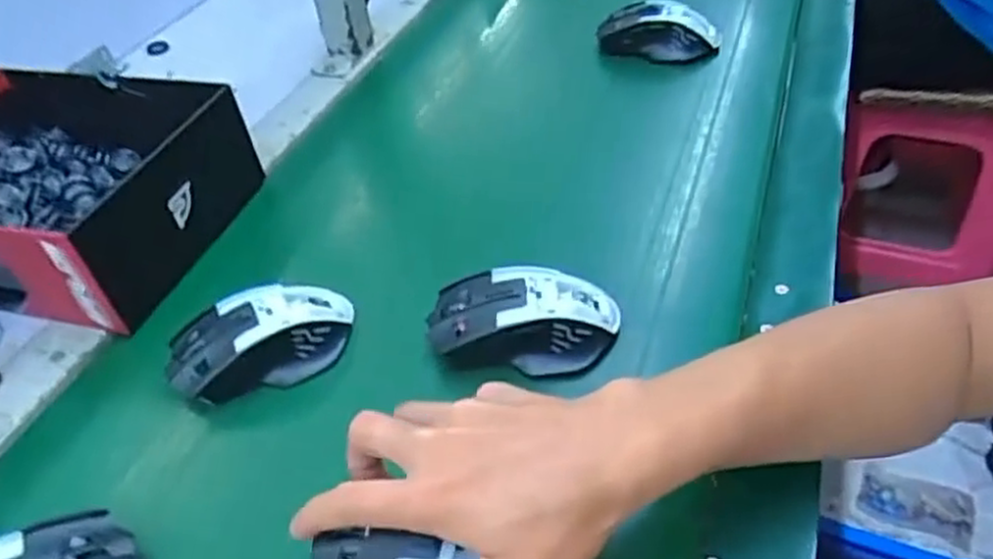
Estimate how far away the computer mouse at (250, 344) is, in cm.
46.9
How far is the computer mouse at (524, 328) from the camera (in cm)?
45.6
